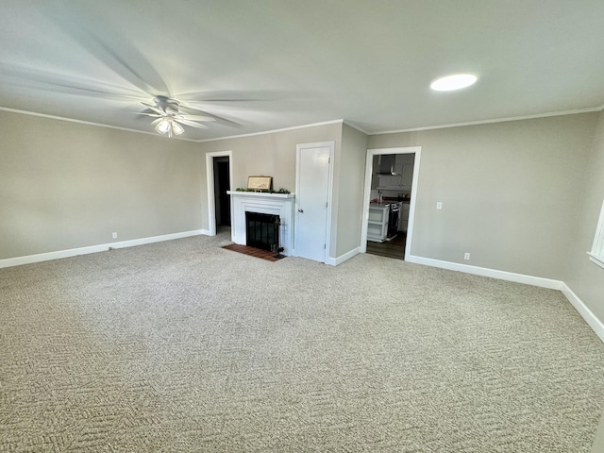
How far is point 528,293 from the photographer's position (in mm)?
3148

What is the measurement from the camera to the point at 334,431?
134 centimetres

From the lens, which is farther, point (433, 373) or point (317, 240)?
point (317, 240)

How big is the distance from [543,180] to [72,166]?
7.38 m

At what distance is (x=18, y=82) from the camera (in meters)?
2.46

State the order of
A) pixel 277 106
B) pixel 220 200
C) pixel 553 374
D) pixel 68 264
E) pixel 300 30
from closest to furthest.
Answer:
pixel 300 30, pixel 553 374, pixel 277 106, pixel 68 264, pixel 220 200

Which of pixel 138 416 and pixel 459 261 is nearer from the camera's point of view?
pixel 138 416

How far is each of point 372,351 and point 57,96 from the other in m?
4.56

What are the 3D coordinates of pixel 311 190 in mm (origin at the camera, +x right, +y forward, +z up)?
(176, 4137, 644)

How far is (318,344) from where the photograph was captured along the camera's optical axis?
6.78ft

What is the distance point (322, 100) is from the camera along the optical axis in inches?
110

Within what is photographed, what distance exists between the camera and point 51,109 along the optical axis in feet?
11.1

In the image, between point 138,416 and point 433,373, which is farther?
point 433,373

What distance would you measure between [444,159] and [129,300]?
4.91 meters

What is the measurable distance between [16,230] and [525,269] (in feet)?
25.5

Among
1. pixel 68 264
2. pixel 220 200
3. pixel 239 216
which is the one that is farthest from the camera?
pixel 220 200

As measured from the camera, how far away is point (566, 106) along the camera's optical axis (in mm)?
2781

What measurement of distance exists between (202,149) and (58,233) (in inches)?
126

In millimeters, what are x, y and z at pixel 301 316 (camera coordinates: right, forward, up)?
(-5, 2490, -962)

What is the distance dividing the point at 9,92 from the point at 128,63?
84.7 inches

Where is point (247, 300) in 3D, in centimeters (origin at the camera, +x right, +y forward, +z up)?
(-65, 280, -89)

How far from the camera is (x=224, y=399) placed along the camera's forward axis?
1.52 meters

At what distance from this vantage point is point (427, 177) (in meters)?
4.02
